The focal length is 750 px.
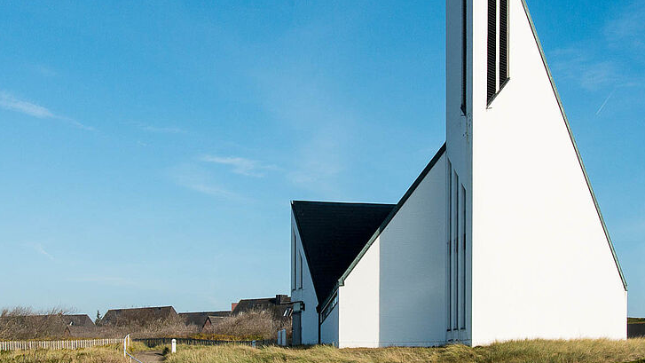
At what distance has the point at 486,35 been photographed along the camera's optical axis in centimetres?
2719

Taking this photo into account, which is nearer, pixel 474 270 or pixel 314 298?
pixel 474 270

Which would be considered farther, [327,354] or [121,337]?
[121,337]

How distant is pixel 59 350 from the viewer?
34.1m

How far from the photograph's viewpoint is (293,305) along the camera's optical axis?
38.6 m

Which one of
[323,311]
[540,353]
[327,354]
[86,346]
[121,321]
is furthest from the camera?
[121,321]

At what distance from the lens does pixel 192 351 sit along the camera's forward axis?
2946cm

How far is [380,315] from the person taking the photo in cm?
2843

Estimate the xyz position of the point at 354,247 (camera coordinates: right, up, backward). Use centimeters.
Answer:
(157, -323, -3662)

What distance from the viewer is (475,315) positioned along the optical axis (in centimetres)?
2501

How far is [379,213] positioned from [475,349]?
654 inches

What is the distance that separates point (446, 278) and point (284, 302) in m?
41.6

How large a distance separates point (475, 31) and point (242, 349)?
14786mm

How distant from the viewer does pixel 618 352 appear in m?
20.7

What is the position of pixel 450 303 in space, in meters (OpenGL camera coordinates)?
(4.77, -4.54, -27.75)

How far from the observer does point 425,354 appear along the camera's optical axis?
23.9 m

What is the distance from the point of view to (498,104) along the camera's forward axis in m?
26.7

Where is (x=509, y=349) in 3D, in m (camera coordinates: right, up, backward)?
(5.69, -5.10, -22.54)

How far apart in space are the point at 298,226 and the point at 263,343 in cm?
716

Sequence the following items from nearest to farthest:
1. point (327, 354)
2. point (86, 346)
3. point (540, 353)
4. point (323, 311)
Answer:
point (540, 353), point (327, 354), point (323, 311), point (86, 346)

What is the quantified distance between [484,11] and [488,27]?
0.58 meters

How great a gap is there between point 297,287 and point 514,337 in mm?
15396

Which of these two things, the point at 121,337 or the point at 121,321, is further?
the point at 121,321
